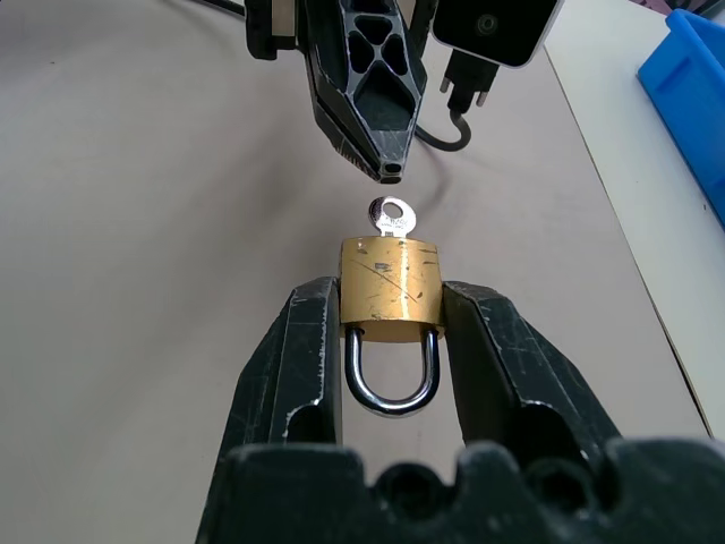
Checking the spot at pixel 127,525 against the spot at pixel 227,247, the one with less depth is the spot at pixel 127,525.
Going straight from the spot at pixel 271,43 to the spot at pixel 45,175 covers 12 cm.
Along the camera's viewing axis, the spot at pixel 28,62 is 22 cm out.
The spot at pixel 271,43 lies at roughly 15 cm from the camera.
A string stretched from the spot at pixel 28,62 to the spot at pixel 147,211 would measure 10 cm.
